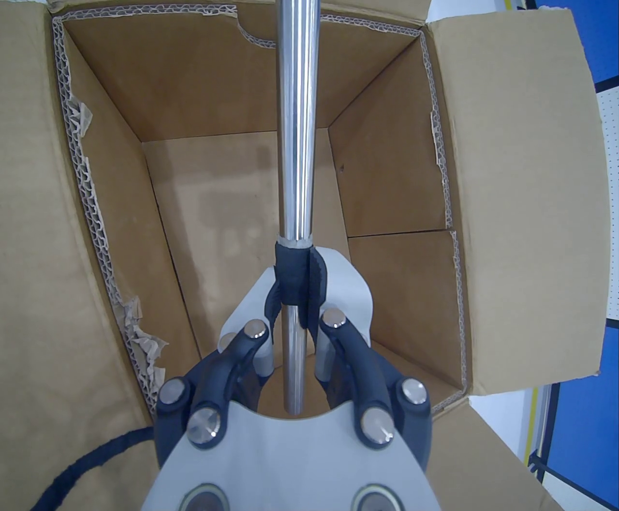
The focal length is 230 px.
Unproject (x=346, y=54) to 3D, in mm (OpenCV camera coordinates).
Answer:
(33, -153, 163)

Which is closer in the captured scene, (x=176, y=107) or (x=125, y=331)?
(x=125, y=331)

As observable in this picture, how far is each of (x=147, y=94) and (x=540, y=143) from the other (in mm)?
287

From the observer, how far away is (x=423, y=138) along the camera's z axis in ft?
0.58

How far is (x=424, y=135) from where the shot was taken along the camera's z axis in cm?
17.4

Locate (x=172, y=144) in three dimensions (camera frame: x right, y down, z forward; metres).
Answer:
(-0.137, -0.121, 0.241)

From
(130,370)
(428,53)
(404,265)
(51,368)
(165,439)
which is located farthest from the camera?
(404,265)

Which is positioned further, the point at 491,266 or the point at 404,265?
the point at 404,265

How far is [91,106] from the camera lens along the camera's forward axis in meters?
0.12

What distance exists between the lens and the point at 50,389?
8.8 centimetres

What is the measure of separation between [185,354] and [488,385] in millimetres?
261

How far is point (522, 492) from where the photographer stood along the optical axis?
14.2 cm

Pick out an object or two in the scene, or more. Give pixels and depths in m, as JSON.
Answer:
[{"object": "steel rod", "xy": [296, 145], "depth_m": 0.089}]

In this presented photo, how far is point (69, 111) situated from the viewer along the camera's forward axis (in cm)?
10.0

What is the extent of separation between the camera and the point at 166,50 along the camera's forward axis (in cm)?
12.6

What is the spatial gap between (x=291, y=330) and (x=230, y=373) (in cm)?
5.9

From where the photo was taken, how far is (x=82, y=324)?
9.9 centimetres

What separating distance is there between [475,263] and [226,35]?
0.743 ft
